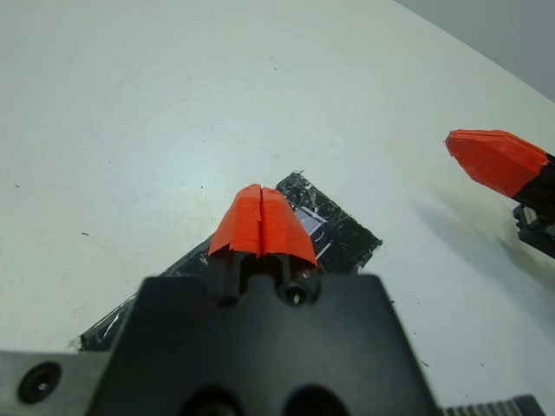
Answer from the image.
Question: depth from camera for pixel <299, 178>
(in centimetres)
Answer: It's roughly 18.0 cm from the lens.

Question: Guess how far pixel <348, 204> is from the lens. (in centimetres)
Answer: That's 17.9 cm.

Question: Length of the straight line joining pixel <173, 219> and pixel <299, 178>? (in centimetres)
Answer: Estimated: 8.8 cm.

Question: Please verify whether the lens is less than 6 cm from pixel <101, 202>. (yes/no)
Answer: No.

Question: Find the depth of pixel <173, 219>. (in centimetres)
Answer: The camera is 14.2 cm from pixel <173, 219>.

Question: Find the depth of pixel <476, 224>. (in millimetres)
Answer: 202 mm.

